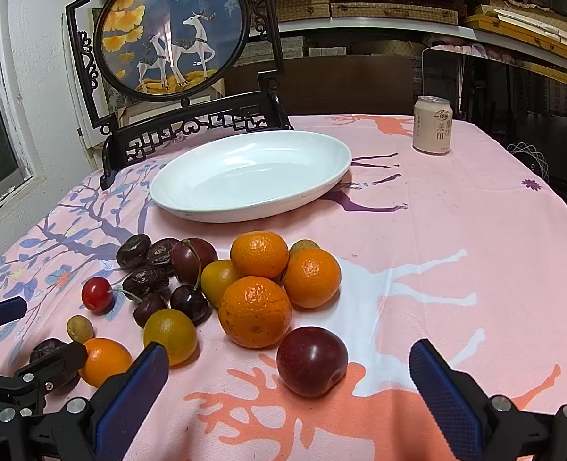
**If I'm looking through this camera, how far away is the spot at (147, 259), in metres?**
approximately 0.248 metres

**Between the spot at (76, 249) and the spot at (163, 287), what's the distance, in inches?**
approximately 8.2 inches

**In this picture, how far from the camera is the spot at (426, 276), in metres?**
approximately 0.201 metres

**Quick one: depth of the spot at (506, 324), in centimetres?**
approximately 15.0 centimetres

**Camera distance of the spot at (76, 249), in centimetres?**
approximately 31.2 centimetres

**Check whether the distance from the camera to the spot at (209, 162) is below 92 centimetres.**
yes

